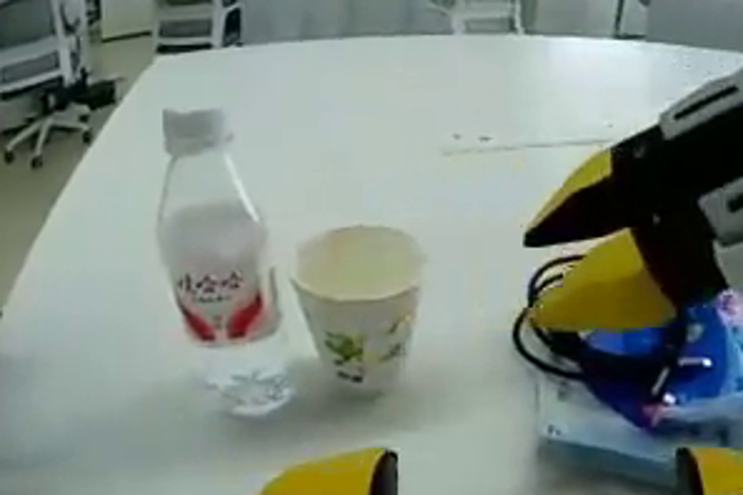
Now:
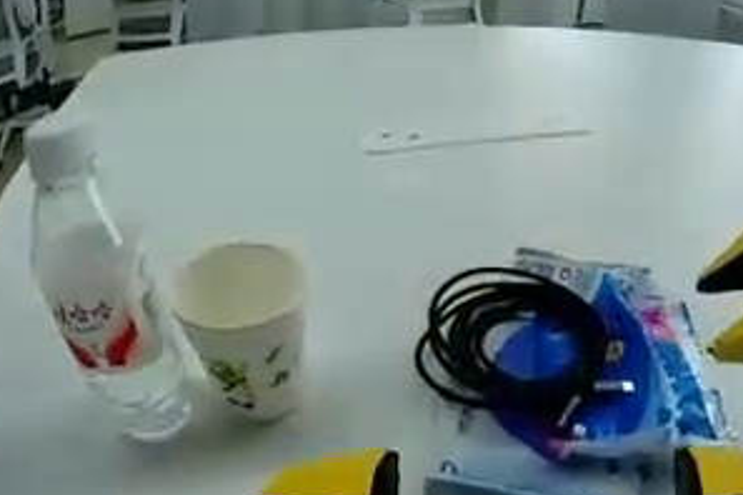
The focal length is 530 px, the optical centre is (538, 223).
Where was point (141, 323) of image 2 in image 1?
[266, 296]
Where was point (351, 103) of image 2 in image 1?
[418, 106]
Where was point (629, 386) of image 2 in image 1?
[707, 362]
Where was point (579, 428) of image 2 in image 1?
[668, 397]
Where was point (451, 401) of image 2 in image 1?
[550, 373]
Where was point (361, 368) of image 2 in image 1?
[459, 345]
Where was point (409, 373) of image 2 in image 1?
[507, 349]
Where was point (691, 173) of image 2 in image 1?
out of view
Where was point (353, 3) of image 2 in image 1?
[406, 11]
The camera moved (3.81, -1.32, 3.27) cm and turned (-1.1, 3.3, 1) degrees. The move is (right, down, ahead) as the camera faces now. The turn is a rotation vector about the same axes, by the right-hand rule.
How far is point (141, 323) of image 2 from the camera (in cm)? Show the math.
Same point in image 1: (266, 296)
Lens distortion: too large to triangulate
Depth by eye ≈ 18.5 cm
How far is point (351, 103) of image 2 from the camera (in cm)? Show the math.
Same point in image 1: (418, 106)
Lens distortion: too large to triangulate
Depth by eye ≈ 64.9 cm
